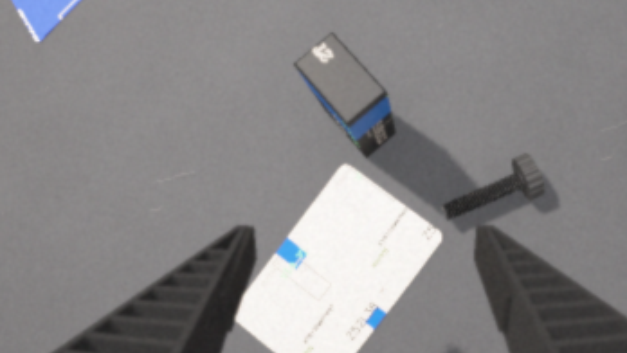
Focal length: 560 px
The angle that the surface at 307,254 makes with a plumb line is 90 deg.
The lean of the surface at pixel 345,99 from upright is 90 deg.
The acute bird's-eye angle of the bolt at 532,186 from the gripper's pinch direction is 22 deg.
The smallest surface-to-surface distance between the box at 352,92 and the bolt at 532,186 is 37 mm.
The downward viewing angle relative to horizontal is 77 deg.
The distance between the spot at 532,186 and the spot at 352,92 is 87 mm.
